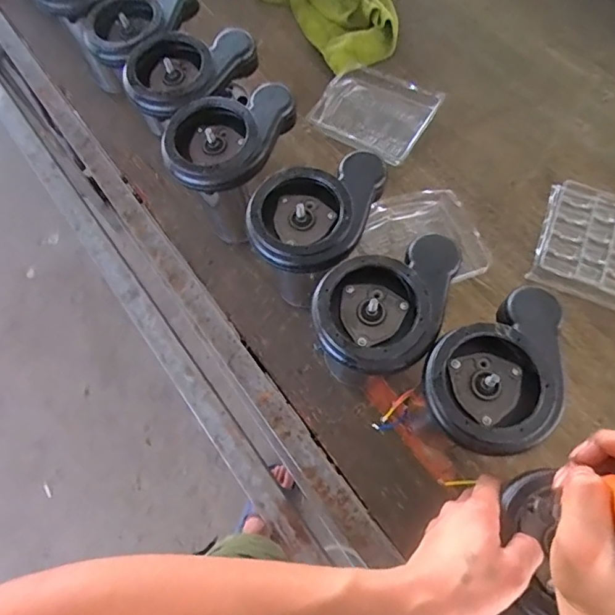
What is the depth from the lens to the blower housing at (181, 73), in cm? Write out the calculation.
Edges: (127, 95), (247, 31)
Physical span parallel to the image plane ~ 17.5 cm
Span in pixels = sqrt((247 - 127)**2 + (95 - 31)**2) = 136 px
Focal length ~ 480 px
Distance from the camera = focal length * physical span / span in pixels = 480 * 17.5 / 136 = 61.8 cm
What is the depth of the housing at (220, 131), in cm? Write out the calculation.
Edges: (167, 126), (293, 126)
Physical span parallel to the image plane ~ 15.0 cm
Span in pixels = 293 - 167 = 126 px
Distance from the camera = focal length * physical span / span in pixels = 480 * 15.0 / 126 = 57.1 cm
